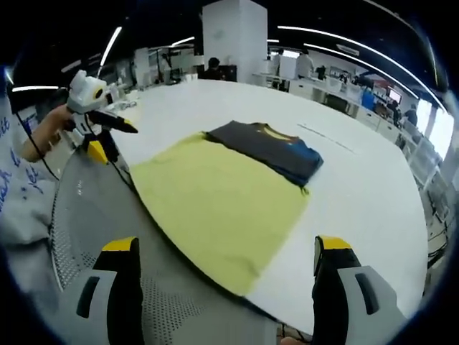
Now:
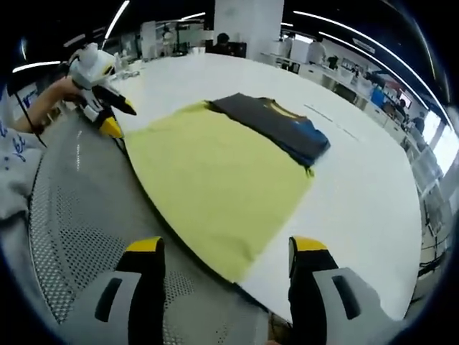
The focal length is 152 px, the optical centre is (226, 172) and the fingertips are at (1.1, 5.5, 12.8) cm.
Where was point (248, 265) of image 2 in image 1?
[254, 280]
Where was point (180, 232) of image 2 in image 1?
[189, 255]
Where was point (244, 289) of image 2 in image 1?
[252, 301]
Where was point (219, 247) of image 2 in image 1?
[225, 266]
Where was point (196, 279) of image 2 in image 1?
[205, 298]
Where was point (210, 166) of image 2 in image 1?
[212, 194]
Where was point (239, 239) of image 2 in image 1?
[243, 258]
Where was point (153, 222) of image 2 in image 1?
[164, 248]
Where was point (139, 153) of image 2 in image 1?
[145, 184]
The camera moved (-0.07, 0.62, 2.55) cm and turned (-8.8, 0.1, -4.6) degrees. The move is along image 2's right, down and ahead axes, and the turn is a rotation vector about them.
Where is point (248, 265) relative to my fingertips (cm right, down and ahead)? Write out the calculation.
In image 1: (254, 280)
Lens distortion: too large to triangulate
Depth by eye: about 16.3 cm
Right of the camera: about 2.7 cm
Down from the camera: about 11.6 cm
Offset = (right, down, depth) - fingertips = (2.7, 11.6, 16.3) - (1.1, 5.5, 12.8) = (1.6, 6.1, 3.5) cm
If I closed now, would that point be between the fingertips? no
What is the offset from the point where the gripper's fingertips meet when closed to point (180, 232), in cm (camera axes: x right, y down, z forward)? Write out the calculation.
In image 1: (189, 255)
Lens distortion: too large to triangulate
Depth by eye: about 18.6 cm
Right of the camera: about -6.2 cm
Down from the camera: about 8.0 cm
Offset = (right, down, depth) - fingertips = (-6.2, 8.0, 18.6) - (1.1, 5.5, 12.8) = (-7.3, 2.5, 5.8) cm
If I closed now, would that point be between the fingertips? no
